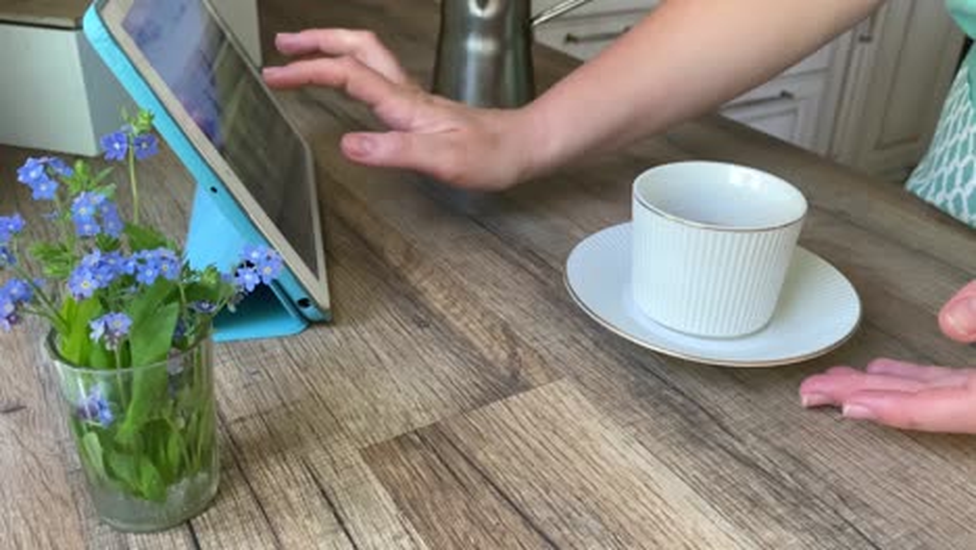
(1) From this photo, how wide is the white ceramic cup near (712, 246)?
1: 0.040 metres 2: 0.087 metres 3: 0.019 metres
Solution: 2: 0.087 metres
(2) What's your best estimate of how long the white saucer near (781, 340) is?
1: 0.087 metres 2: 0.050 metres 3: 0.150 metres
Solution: 3: 0.150 metres
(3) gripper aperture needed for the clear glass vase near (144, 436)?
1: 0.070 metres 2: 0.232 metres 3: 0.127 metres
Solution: 1: 0.070 metres
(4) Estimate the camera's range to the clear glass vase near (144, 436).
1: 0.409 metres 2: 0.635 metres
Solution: 2: 0.635 metres
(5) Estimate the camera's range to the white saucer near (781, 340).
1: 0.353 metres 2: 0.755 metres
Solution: 2: 0.755 metres
